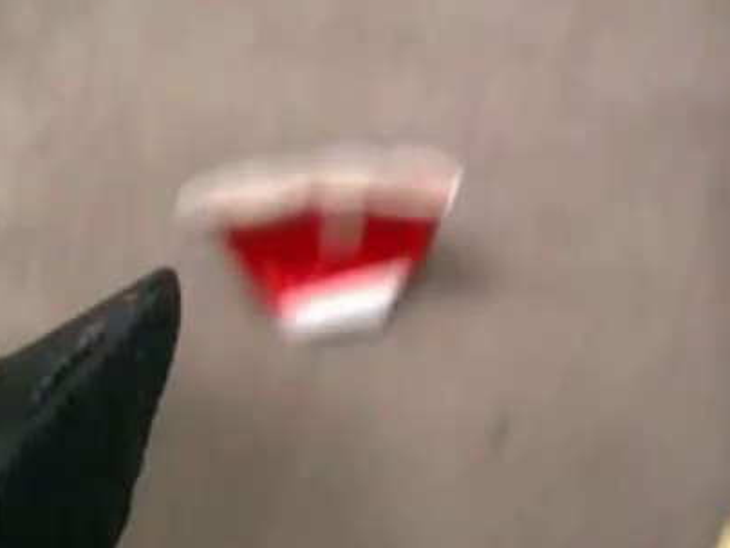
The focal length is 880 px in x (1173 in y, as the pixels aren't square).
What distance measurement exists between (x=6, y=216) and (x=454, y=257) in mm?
335

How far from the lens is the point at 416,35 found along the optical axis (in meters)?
0.81

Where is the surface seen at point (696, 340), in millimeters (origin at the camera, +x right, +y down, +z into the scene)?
(213, 32, 543)

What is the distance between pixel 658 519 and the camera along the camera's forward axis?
0.47 m

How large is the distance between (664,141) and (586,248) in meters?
0.13

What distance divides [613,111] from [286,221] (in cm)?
29.7

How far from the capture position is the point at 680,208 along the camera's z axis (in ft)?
2.05

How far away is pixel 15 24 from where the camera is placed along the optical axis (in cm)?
87.4

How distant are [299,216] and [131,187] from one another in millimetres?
189

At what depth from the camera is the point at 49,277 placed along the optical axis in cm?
64.2

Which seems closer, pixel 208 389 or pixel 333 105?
pixel 208 389

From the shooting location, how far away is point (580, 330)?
56.0 centimetres

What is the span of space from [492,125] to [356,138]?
4.32 inches

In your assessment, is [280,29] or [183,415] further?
[280,29]

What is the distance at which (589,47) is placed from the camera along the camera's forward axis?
30.37 inches

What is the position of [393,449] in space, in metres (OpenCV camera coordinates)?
(0.017, 0.076, 0.517)

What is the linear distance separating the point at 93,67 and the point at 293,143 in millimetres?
211

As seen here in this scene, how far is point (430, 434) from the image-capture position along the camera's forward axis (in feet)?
1.71

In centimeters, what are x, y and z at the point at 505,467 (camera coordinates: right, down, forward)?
(8.1, 8.3, 50.0)

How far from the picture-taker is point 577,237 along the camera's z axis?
2.021 feet

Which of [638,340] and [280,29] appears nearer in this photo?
[638,340]
